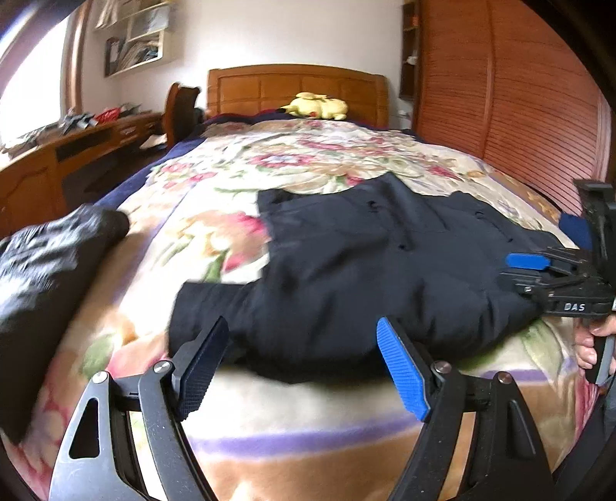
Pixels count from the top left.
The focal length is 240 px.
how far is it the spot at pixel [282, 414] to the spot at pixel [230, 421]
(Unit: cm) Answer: ~2.9 cm
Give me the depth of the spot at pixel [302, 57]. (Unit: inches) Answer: Depth: 52.2 in.
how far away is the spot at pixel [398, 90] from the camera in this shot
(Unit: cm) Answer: Depth: 153.9 cm.
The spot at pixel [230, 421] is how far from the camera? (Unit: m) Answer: Its depth is about 0.102 m.
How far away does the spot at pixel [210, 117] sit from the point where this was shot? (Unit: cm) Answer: I'd estimate 139.9 cm.
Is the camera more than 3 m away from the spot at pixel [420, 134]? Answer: nope
